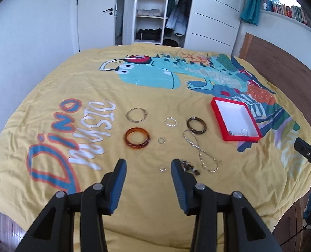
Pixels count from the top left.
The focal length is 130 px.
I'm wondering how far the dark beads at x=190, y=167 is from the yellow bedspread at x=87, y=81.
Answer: About 59.1 cm.
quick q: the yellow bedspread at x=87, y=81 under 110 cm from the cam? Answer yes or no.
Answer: yes
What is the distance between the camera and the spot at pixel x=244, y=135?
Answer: 45.5 cm.
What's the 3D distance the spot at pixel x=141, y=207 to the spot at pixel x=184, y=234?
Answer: Straight line: 12.0 cm.
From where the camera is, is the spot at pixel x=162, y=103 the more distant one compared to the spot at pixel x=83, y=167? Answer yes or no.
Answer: yes
